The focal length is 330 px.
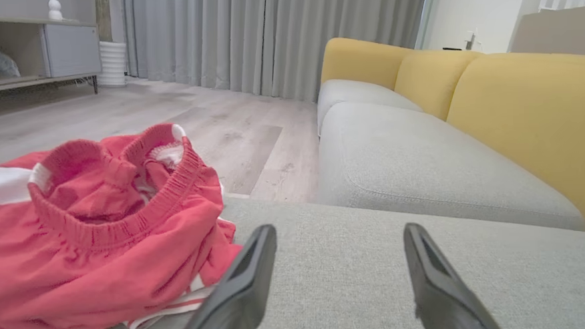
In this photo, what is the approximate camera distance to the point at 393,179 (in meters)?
0.652

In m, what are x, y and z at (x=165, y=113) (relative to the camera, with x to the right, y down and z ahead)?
(-0.851, -0.336, 2.425)

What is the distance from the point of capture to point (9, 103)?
222.8 cm

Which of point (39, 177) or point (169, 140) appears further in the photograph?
point (169, 140)

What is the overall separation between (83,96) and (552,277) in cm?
301.5

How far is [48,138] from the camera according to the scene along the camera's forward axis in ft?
5.632

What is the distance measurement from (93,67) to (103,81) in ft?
1.276

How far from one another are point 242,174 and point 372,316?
1323mm

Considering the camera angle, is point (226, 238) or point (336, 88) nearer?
point (226, 238)

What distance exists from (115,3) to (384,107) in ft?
10.643

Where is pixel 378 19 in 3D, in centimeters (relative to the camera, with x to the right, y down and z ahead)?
(88.9, -148.2, 346.4)

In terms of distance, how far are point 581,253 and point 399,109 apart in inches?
47.57

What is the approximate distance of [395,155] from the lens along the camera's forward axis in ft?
2.517

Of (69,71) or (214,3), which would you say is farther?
(214,3)

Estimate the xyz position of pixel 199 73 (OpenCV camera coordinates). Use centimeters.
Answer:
(-95.4, -93.5, 372.6)

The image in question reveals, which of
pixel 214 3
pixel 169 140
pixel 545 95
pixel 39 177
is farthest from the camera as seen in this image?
pixel 214 3

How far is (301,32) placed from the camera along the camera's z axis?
11.638 feet

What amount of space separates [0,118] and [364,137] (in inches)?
79.90

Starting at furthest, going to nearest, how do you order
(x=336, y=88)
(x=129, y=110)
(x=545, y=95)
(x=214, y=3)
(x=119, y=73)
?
(x=214, y=3) → (x=119, y=73) → (x=129, y=110) → (x=336, y=88) → (x=545, y=95)

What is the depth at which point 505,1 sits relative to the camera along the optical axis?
1.768 metres

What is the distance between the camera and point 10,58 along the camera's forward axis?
226.5cm

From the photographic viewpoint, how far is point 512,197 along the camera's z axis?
2.053ft

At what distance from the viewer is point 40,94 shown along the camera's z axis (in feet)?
8.441
